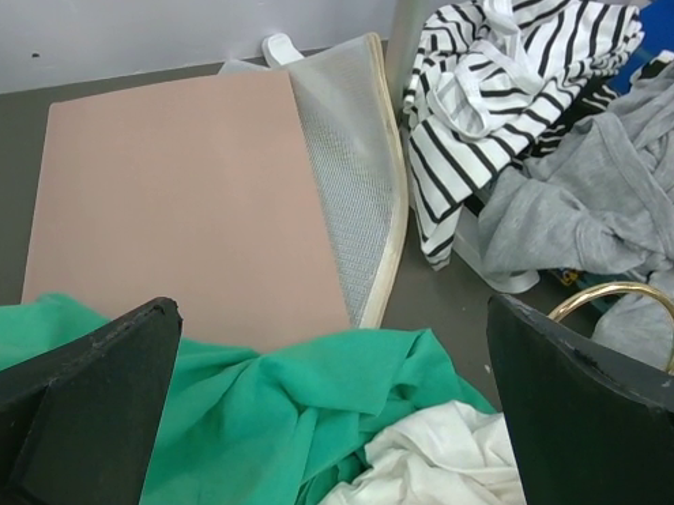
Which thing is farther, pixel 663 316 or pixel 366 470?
pixel 663 316

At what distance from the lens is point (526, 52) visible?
17.27 inches

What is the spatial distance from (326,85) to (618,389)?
0.459 meters

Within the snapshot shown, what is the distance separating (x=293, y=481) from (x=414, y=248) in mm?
229

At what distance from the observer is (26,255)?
16.57 inches

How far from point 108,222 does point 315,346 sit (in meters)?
0.218

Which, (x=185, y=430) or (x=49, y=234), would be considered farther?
(x=49, y=234)

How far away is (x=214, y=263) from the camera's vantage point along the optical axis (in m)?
0.420

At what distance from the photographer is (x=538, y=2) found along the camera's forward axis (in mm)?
466

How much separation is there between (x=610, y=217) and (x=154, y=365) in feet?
1.140

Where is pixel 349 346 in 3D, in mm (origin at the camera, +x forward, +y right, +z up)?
(346, 8, -61)

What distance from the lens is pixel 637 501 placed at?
7.6 cm

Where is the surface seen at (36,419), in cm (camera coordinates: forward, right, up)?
(7.9, -4.6, -2.5)

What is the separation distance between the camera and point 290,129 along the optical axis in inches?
19.57

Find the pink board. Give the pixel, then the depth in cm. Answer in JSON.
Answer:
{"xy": [177, 207], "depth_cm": 44.7}

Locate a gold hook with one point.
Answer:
(666,298)

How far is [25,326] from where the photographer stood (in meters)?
0.256

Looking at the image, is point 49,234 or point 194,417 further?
point 49,234

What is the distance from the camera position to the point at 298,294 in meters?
0.407
